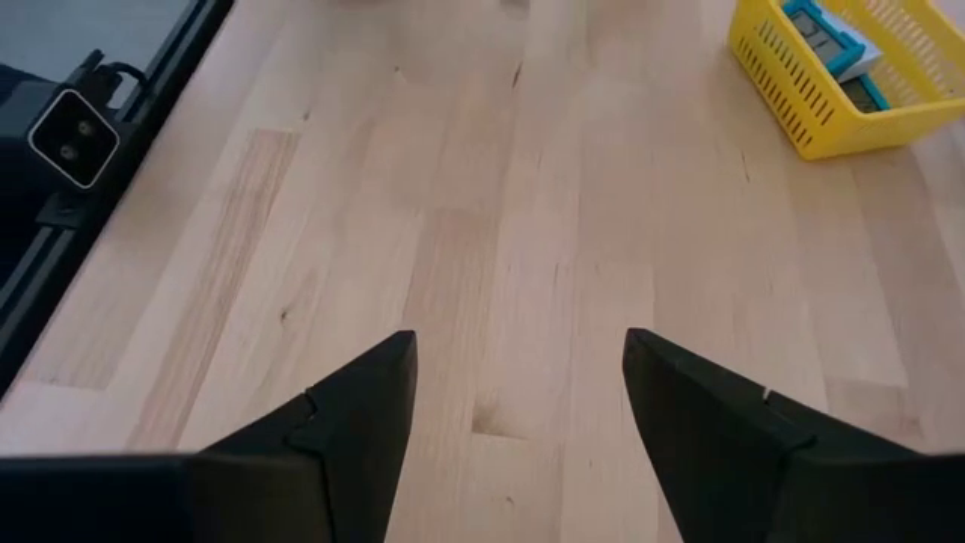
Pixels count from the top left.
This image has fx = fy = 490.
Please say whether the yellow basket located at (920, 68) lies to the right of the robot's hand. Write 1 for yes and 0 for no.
1
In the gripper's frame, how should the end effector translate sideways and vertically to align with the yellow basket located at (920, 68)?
The gripper should go 29.8 centimetres right and 6.8 centimetres up.
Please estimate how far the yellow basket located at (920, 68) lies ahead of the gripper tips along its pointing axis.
I'd say 27.5 centimetres.
